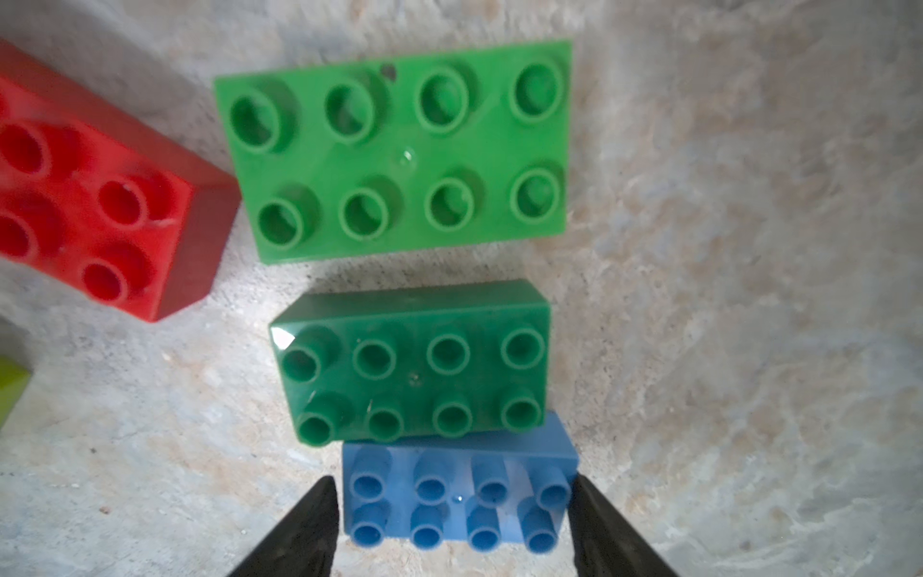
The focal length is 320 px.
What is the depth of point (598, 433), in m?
0.114
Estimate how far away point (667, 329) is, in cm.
10.3
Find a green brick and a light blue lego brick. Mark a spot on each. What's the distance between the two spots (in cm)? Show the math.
Green brick: pixel (411, 361), depth ≈ 7.5 cm
Light blue lego brick: pixel (482, 487), depth ≈ 8.2 cm
Offset across the image ≈ 3.5 cm
Depth offset = 8.2 - 7.5 = 0.7 cm
Total distance = √(offset across the image² + depth offset²) = √(3.5² + 0.7²) = 3.6 cm
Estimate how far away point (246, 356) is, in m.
0.100
